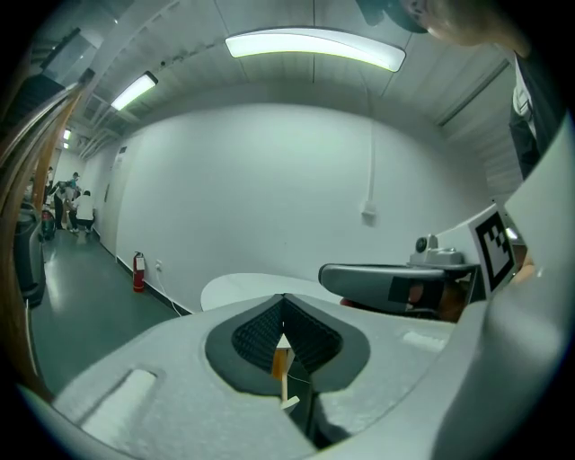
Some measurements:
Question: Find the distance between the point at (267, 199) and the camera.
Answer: Approximately 976 mm

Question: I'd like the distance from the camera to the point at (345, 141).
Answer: Approximately 919 mm

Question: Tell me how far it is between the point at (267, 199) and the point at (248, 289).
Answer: Approximately 630 mm

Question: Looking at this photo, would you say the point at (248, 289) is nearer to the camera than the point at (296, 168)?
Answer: Yes

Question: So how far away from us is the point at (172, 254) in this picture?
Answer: Approximately 1075 mm

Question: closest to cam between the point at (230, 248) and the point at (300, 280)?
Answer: The point at (300, 280)

